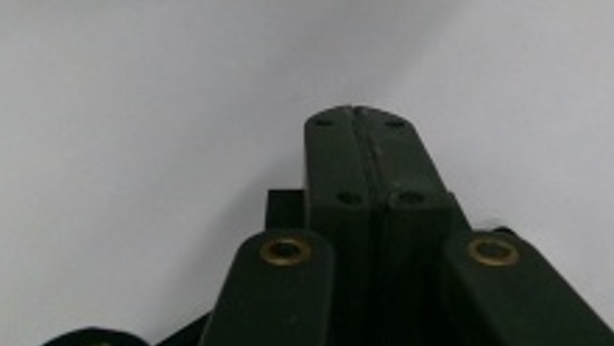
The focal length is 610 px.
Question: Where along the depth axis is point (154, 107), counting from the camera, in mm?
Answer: 137 millimeters.

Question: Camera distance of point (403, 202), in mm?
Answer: 78 millimeters.

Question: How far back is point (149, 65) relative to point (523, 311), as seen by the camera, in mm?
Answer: 81 millimeters.

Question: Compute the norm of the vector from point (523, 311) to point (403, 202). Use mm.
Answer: 22 millimeters.

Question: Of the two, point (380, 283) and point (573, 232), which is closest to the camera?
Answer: Point (380, 283).

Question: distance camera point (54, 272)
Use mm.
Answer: 124 millimeters.

